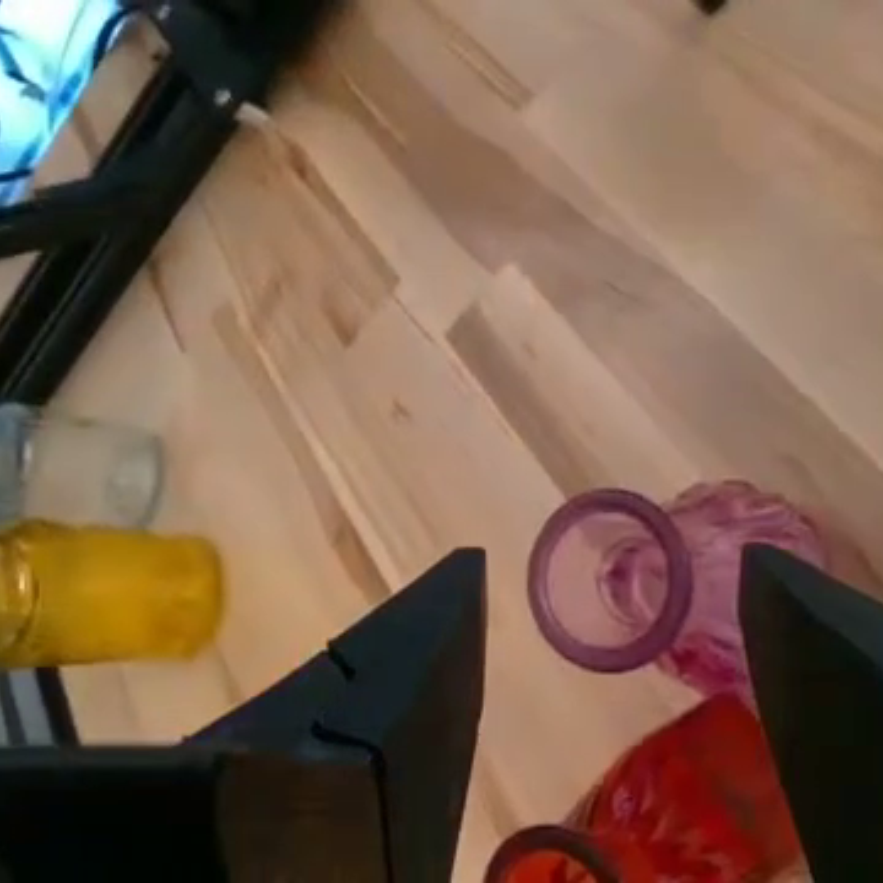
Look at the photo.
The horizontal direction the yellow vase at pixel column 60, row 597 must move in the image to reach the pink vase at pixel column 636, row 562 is right.
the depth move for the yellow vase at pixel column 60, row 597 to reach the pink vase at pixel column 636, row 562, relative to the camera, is closer
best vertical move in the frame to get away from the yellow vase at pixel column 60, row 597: up
